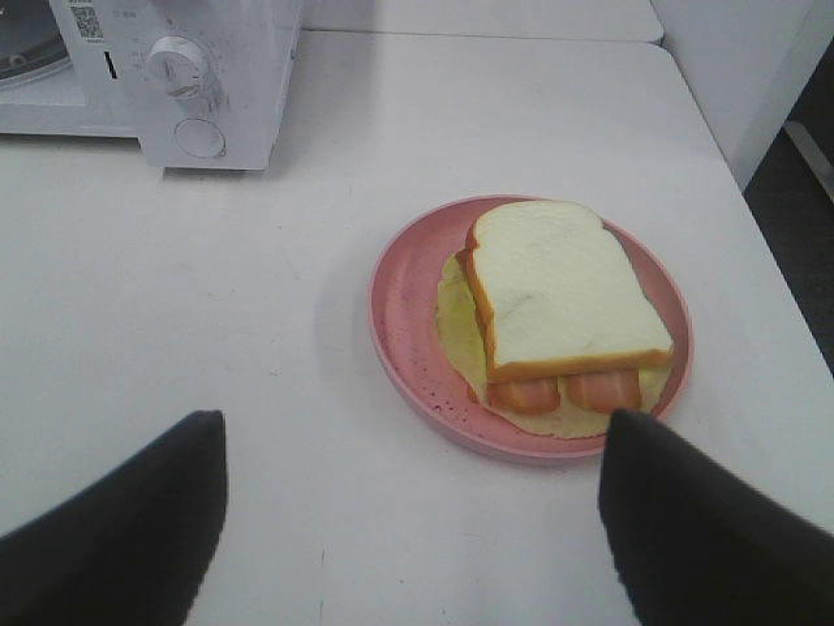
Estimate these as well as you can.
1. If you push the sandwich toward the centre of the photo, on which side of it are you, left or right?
Right
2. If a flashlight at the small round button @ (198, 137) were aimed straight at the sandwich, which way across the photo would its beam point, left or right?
Right
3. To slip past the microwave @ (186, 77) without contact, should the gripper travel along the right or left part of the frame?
Right
